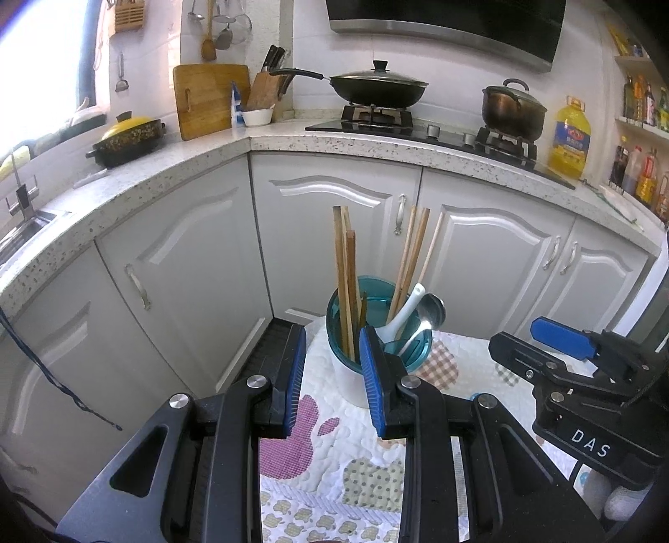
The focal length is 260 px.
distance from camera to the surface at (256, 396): 7.2 cm
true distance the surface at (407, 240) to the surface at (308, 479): 31.1 cm
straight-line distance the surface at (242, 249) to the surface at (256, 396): 70.0 cm
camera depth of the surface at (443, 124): 86.5 cm
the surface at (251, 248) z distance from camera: 77.4 cm
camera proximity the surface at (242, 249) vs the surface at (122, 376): the surface at (122, 376)
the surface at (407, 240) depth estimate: 28.9 cm
